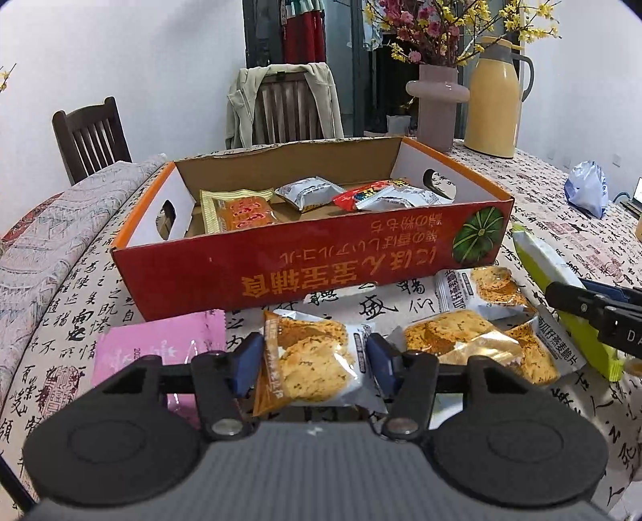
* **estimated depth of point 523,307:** 184 mm
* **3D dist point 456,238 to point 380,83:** 3296 mm
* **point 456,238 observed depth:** 226 mm
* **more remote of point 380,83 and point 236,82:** point 380,83
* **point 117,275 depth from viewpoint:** 267 mm
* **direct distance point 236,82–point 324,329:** 1401 mm
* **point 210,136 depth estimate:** 1695 mm
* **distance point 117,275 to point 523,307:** 374 mm
